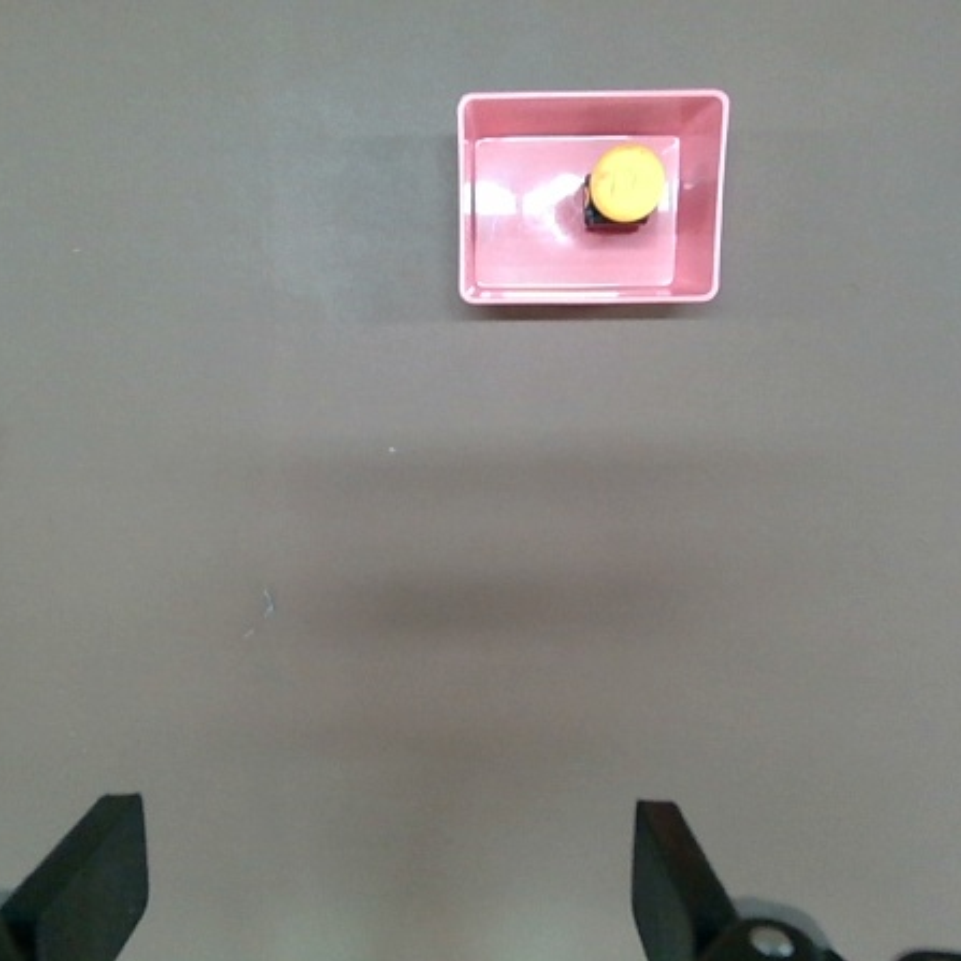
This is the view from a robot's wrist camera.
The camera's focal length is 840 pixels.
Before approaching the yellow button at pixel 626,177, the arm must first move 0.11 m to the right and 0.21 m up.
